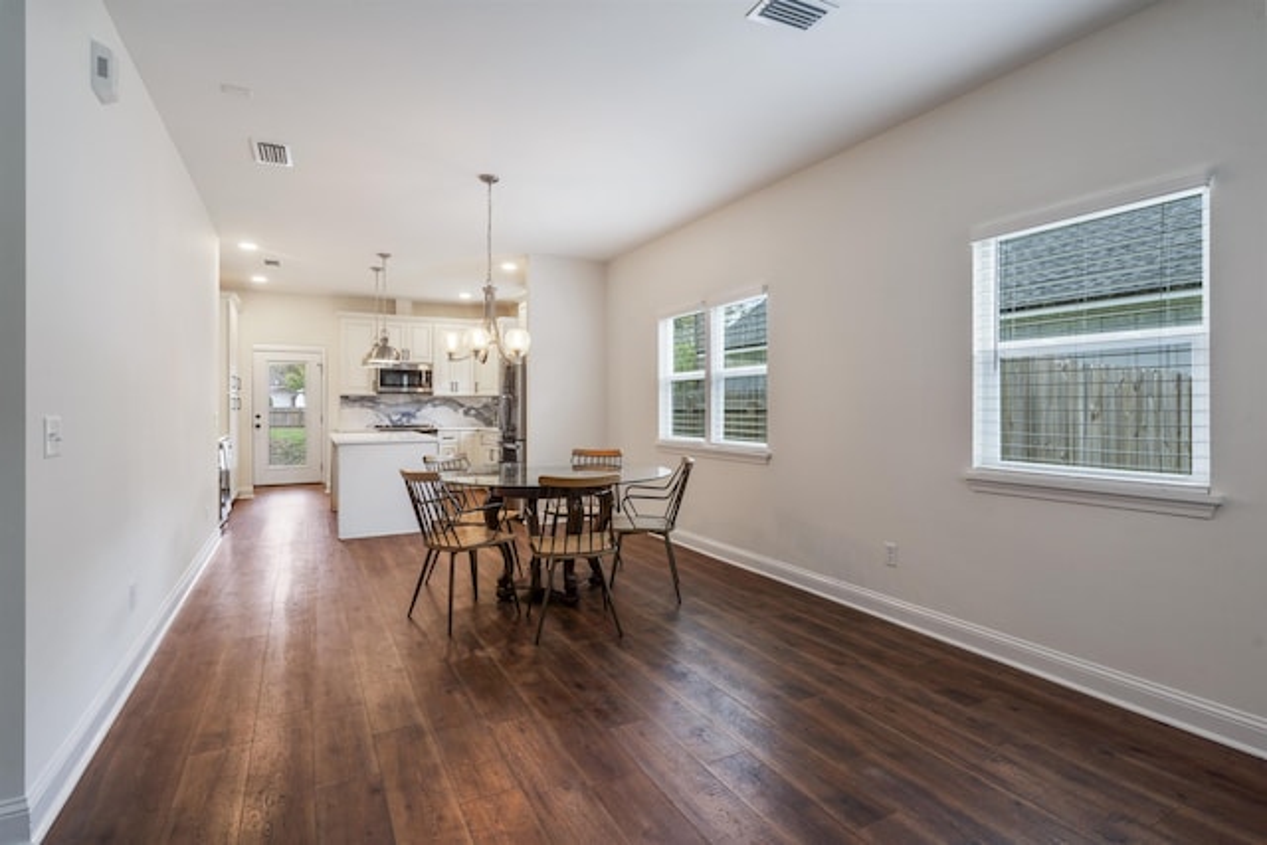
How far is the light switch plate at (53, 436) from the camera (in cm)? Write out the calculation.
Opposite edges: (52, 414), (53, 457)
Physical size: about 13.1 cm
Size in the image = sqrt((53 - 52)^2 + (457 - 414)^2) = 43 px
Focal length: about 630 px
Distance = focal length * physical size / size in the image = 630 * 13.1 / 43 = 191.9 cm
